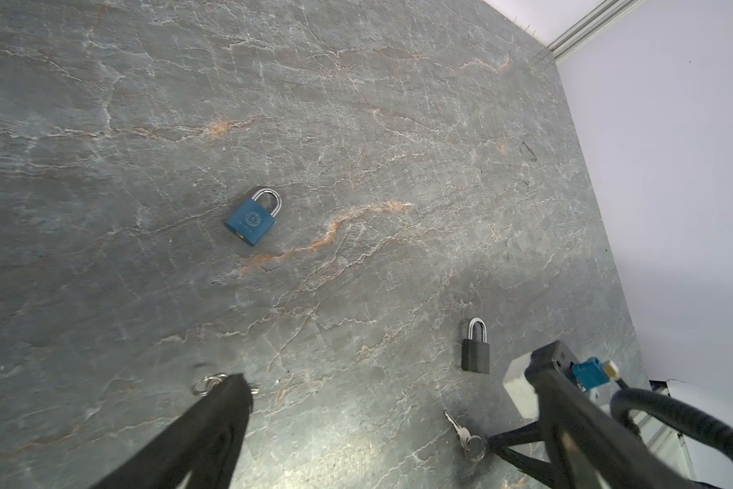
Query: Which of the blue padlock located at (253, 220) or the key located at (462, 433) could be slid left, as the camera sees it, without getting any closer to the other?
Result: the blue padlock
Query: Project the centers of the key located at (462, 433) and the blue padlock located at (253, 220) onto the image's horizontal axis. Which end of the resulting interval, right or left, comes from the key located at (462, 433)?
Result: right
